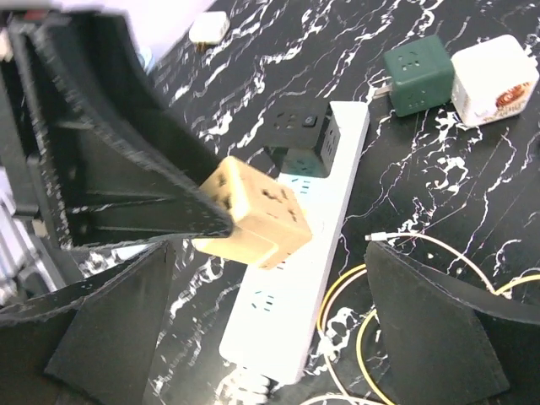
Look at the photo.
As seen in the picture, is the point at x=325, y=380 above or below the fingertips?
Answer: The point at x=325, y=380 appears below the fingertips in the picture.
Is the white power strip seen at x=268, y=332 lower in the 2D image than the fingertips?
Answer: Yes.
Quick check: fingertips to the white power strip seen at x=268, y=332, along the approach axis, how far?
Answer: It's 1.0in.
